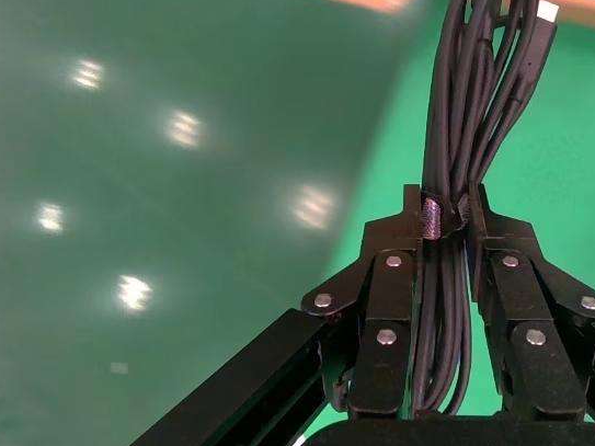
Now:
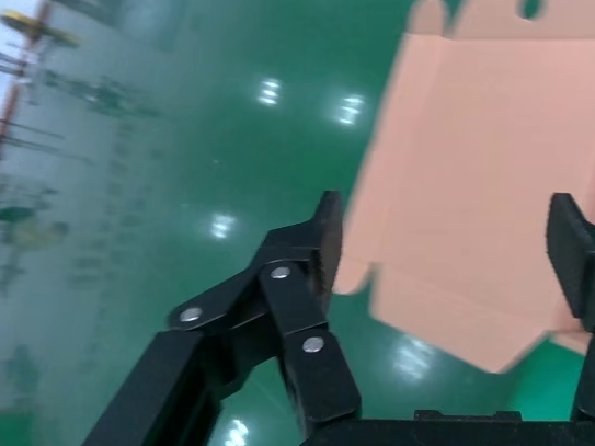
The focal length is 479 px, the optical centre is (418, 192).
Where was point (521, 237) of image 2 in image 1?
out of view
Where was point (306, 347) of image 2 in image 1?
on the gripper
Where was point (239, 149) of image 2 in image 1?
out of view
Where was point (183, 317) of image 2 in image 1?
on the gripper
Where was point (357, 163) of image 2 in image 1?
out of view
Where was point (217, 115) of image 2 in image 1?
out of view
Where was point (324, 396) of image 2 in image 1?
on the gripper
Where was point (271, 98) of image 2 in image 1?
out of view
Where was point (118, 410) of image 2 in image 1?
on the gripper
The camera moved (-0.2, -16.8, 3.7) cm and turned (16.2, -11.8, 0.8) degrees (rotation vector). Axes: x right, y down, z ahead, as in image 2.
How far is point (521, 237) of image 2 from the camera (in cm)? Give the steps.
Same point in image 1: out of view, so can't triangulate
Depth ≈ 37.3 cm
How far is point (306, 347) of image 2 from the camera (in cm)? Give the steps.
Same point in image 1: it moves with the camera, so can't triangulate
Depth ≈ 9.3 cm
